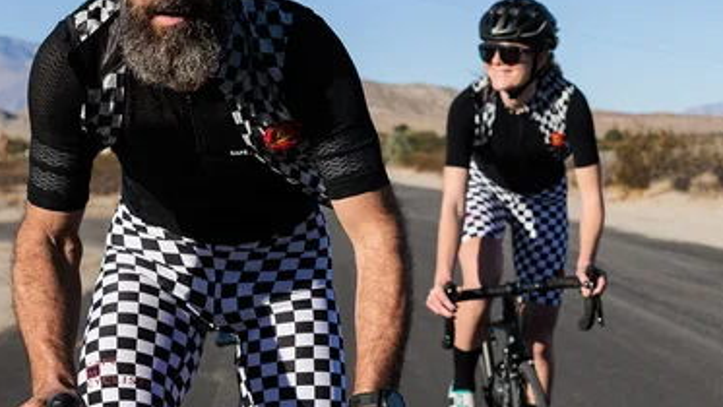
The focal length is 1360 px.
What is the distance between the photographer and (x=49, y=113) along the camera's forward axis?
3059 millimetres

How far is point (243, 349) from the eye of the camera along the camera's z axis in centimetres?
337

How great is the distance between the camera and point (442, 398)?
348 inches

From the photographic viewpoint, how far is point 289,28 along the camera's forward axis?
311 centimetres

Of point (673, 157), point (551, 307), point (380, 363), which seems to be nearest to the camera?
point (380, 363)

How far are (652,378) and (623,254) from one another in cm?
1081

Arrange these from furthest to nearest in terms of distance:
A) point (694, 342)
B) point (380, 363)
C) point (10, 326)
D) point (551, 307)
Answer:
point (10, 326) > point (694, 342) > point (551, 307) > point (380, 363)

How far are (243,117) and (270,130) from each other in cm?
7

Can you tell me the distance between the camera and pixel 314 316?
3326 mm

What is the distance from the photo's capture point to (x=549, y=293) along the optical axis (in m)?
6.19

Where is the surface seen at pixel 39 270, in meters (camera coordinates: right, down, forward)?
(-0.70, 0.15, 3.09)

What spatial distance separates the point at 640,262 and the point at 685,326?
6773 mm

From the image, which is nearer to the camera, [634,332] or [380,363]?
[380,363]

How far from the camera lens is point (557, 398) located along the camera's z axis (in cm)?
853

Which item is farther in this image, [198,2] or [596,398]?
[596,398]

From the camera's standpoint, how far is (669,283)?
15516 millimetres

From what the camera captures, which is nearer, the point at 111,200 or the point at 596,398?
the point at 596,398

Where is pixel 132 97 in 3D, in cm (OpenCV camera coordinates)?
(-50, -23, 312)

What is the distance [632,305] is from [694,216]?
1914 cm

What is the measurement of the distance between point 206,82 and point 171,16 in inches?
6.4

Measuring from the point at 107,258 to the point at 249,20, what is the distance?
0.77 meters

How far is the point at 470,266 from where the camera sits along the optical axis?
6212 millimetres

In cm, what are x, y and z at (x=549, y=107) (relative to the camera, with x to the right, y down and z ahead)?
(82, -42, 592)
